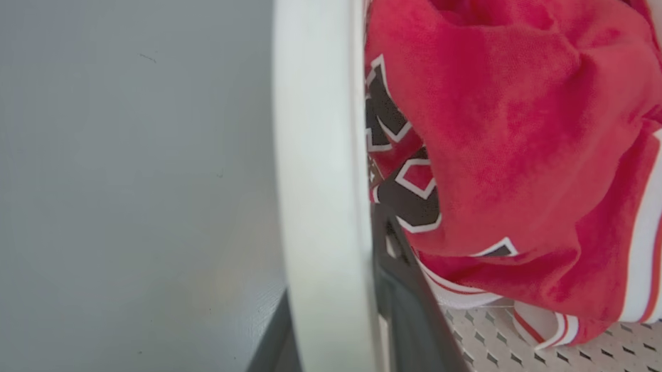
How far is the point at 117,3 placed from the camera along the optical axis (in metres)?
0.35

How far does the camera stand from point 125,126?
1.182 feet

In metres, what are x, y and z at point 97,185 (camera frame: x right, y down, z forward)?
(-0.242, -0.001, 0.362)

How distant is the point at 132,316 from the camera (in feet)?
1.05

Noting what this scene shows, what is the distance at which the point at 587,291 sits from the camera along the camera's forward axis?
14.0 cm

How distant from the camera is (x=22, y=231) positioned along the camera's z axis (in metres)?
0.36

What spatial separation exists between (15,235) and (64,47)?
20.4 cm

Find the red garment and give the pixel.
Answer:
(518, 127)

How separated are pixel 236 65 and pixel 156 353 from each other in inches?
10.80

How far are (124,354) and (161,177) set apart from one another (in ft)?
0.55

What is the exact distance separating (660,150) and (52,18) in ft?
1.63

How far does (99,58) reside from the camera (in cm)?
35.7

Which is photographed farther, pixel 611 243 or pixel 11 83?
pixel 11 83

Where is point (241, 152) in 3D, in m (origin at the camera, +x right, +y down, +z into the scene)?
(-0.092, -0.035, 0.362)

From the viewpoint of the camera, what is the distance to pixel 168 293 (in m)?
0.34

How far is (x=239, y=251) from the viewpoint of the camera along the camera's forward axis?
1.197 feet

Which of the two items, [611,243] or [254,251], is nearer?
[611,243]

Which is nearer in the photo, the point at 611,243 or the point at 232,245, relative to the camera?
the point at 611,243
